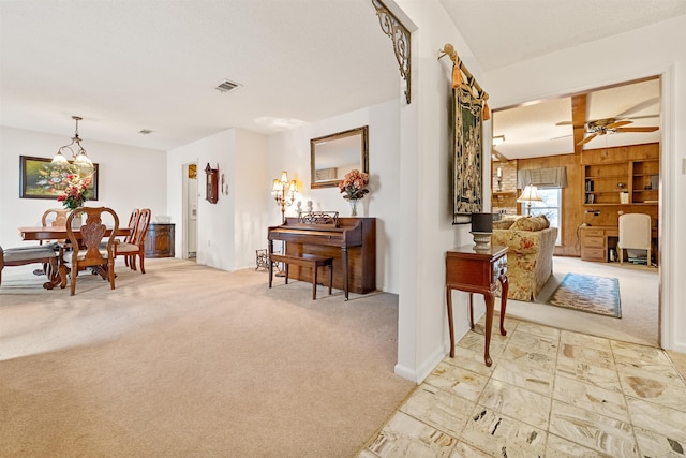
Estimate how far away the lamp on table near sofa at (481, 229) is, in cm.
201.0
